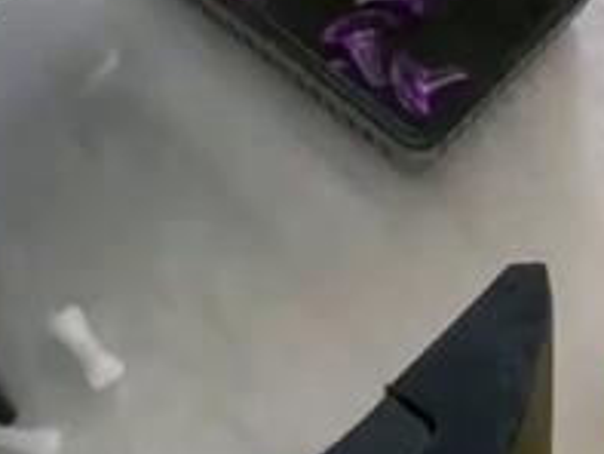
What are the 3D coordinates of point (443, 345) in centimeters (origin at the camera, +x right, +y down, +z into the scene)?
(1.2, 1.0, 8.4)

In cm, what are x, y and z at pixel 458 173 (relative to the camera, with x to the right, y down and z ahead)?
(4.8, -1.6, 30.3)

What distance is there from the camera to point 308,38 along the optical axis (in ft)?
1.06

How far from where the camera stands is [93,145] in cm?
31.8

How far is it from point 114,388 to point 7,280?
4.5 cm

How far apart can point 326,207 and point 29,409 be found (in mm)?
94

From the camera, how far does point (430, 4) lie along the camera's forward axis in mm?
323

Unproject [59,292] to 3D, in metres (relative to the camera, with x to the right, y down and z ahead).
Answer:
(-0.064, 0.017, 0.300)

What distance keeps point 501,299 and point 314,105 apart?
0.748ft

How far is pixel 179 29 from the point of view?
332mm

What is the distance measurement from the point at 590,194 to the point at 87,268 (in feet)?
0.48

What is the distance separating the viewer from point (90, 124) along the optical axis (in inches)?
12.64

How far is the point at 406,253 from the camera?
29.4cm

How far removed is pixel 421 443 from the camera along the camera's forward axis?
6.9 cm

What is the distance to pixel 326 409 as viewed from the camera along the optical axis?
278 mm

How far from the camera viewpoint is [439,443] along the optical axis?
6.8cm

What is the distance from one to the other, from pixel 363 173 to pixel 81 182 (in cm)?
8.1
